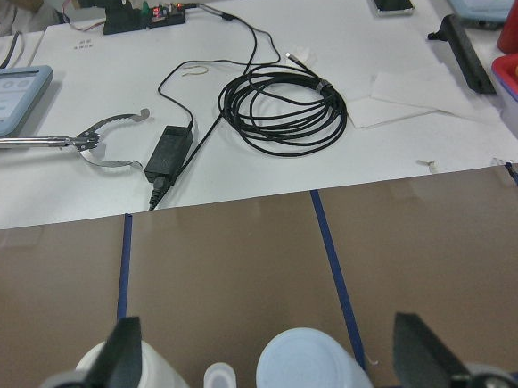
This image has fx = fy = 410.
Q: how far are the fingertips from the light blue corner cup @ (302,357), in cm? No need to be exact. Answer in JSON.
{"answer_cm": 13}
